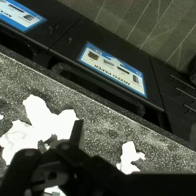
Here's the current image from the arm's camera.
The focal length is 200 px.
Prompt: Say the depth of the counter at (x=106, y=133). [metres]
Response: Around 0.572 metres.

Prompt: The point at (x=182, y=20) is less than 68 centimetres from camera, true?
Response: no

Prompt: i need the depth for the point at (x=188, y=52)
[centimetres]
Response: Roughly 126.8 centimetres from the viewpoint.

